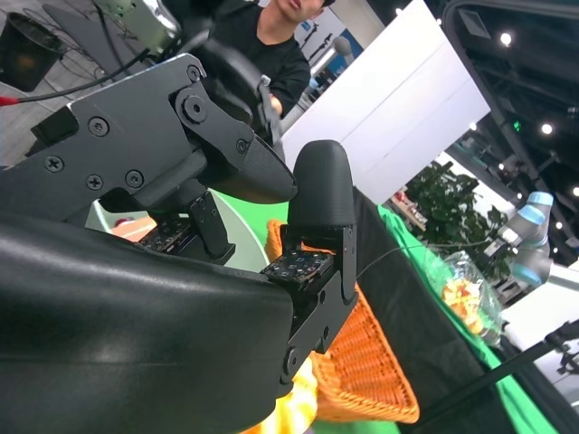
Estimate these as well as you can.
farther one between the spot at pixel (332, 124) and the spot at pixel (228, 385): The spot at pixel (332, 124).
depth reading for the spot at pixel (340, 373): 50 centimetres.
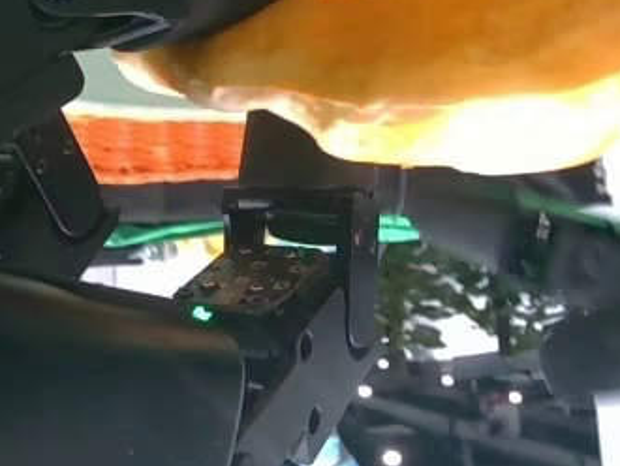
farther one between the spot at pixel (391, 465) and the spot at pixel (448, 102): The spot at pixel (391, 465).
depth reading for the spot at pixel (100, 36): 8 centimetres.
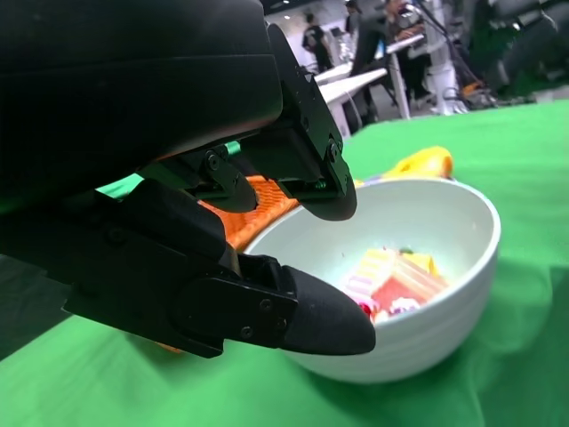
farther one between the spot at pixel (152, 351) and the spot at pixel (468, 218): The spot at pixel (152, 351).
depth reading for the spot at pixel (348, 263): 35 centimetres.
